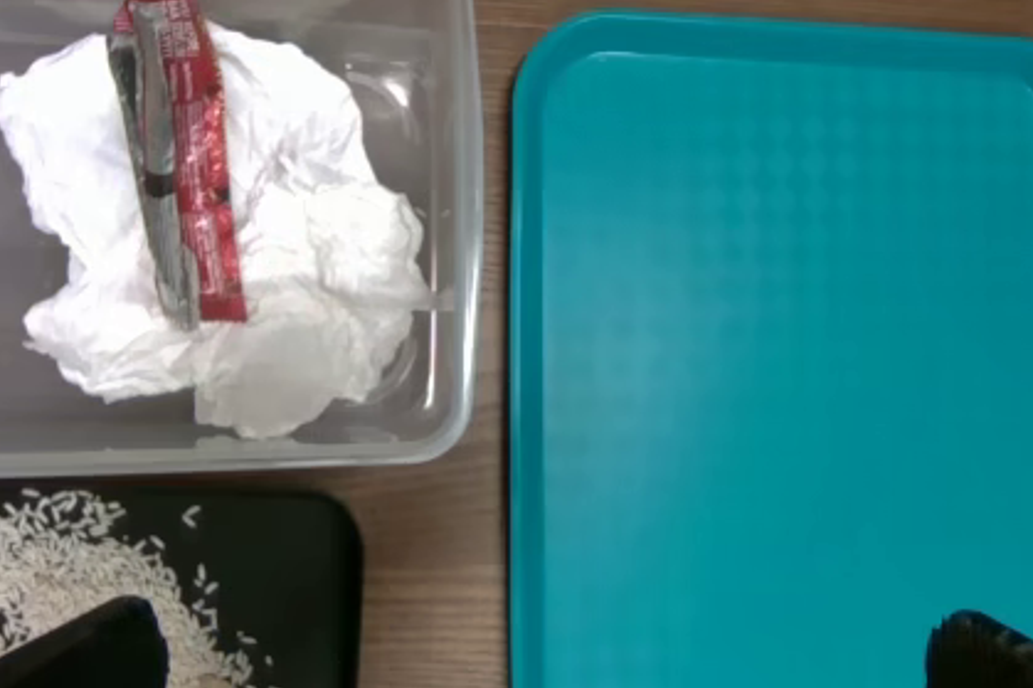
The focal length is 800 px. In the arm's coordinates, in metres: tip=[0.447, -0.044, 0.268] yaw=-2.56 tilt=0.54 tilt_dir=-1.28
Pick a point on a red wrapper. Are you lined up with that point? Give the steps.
Red wrapper: pixel (161, 3)
Going straight down, the gripper lands at: (444, 466)
Gap right in the picture: about -0.097 m
Gap up in the picture: about 0.153 m
Picture right, in the arm's axes = (cos(yaw), sin(yaw)) = (cos(-2.56), sin(-2.56)) = (-0.836, -0.549)
Picture up, in the arm's axes = (-sin(yaw), cos(yaw)) = (0.549, -0.836)
Move = gap right * picture right + gap up * picture up = -0.097 * (-0.836, -0.549) + 0.153 * (0.549, -0.836) = (0.165, -0.075) m
Goal = tip + move = (0.447, -0.044) + (0.165, -0.075) = (0.612, -0.119) m
Length of the move = sqrt(0.165^2 + (-0.075)^2) = 0.181 m
Lined up (within 0.02 m)? 0.181 >= 0.02, so no
